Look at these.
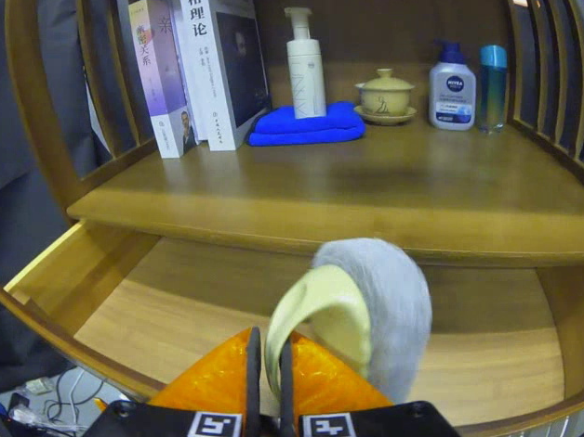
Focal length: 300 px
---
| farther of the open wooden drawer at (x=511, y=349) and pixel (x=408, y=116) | pixel (x=408, y=116) |
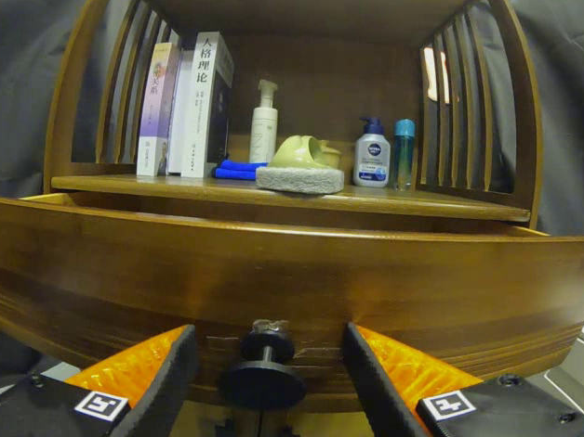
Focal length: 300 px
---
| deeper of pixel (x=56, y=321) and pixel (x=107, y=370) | pixel (x=56, y=321) |
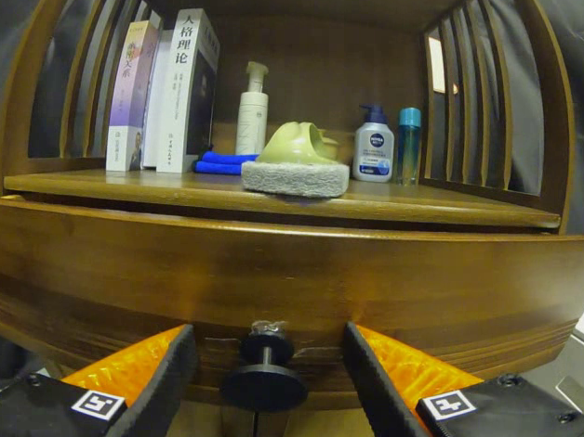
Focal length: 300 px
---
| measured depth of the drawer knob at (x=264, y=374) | 116 millimetres |
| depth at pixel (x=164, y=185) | 212 millimetres |
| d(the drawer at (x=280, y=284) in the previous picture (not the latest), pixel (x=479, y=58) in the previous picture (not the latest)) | 448 millimetres |
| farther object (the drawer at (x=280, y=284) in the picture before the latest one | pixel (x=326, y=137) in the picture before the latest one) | pixel (x=326, y=137) in the picture before the latest one |
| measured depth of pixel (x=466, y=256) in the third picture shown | 147 millimetres |
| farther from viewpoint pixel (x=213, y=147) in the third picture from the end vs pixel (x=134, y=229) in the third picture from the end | pixel (x=213, y=147) in the third picture from the end |
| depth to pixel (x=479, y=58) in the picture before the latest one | 321 millimetres |
